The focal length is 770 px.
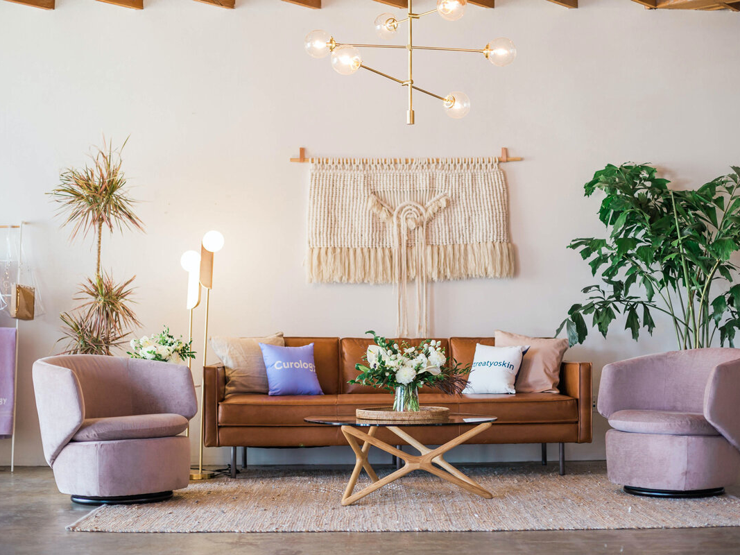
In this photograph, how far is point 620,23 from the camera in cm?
566

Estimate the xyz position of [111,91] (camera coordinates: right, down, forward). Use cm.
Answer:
(-184, -133, 550)

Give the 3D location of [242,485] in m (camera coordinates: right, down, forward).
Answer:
(-0.72, 1.17, 4.34)

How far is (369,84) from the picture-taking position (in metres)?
5.58

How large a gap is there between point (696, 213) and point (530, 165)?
3.88 ft

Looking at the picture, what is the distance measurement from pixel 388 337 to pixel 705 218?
2.35m

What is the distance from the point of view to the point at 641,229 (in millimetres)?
5287

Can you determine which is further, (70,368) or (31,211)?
(31,211)

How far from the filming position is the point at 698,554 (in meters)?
2.81

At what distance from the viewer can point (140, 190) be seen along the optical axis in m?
5.45

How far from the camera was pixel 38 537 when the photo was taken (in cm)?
316

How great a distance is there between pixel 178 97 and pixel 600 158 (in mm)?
3071

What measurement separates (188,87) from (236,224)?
1.04 meters

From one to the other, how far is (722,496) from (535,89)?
3079mm

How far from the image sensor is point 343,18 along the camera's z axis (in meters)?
5.60

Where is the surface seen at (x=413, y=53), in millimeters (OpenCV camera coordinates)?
(322, -1646, 5652)

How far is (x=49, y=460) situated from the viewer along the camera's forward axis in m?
3.80

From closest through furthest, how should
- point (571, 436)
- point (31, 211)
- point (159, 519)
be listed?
point (159, 519)
point (571, 436)
point (31, 211)

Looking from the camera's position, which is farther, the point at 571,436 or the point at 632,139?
the point at 632,139

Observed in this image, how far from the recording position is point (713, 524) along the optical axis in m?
3.25

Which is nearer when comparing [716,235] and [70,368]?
[70,368]

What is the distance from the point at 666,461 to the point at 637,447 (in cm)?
15

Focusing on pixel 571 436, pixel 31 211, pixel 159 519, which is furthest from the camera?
pixel 31 211
